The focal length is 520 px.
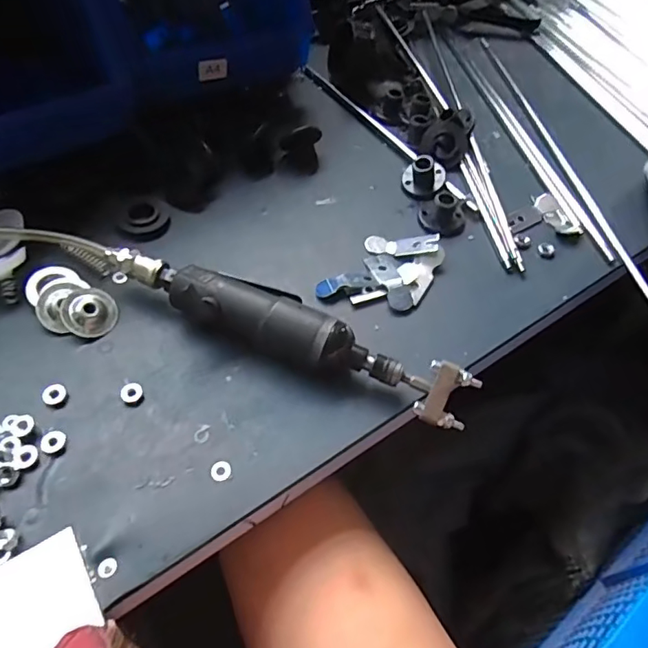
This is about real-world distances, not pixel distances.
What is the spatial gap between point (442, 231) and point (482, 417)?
0.334 metres

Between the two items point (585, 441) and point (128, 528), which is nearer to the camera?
point (128, 528)

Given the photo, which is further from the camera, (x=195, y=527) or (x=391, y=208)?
(x=391, y=208)

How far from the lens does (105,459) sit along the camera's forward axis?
335mm

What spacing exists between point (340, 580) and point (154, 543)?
0.431 feet

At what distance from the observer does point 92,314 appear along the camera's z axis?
38.7cm

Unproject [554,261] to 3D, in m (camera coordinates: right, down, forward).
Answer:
(0.205, -0.055, 0.459)

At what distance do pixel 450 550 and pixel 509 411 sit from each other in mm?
201

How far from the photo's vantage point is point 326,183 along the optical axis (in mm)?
511

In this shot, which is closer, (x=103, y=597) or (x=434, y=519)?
(x=103, y=597)

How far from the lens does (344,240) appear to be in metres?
0.465

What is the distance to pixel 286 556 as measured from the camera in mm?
363

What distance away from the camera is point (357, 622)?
343 mm

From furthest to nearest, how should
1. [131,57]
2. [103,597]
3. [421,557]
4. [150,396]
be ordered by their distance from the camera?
[421,557]
[131,57]
[150,396]
[103,597]

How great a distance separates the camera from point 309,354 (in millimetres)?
356

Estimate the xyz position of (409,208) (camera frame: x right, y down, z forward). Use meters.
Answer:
(0.081, -0.109, 0.489)

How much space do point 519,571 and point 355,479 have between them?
9.22 inches

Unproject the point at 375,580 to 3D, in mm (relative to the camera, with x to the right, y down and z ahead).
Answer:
(36, 179, 360)

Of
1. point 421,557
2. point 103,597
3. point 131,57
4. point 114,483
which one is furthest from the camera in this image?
point 421,557

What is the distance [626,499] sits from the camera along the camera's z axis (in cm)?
67.1

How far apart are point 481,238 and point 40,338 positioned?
0.375 meters

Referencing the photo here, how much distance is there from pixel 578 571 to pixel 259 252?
0.520 metres

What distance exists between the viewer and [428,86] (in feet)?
1.951
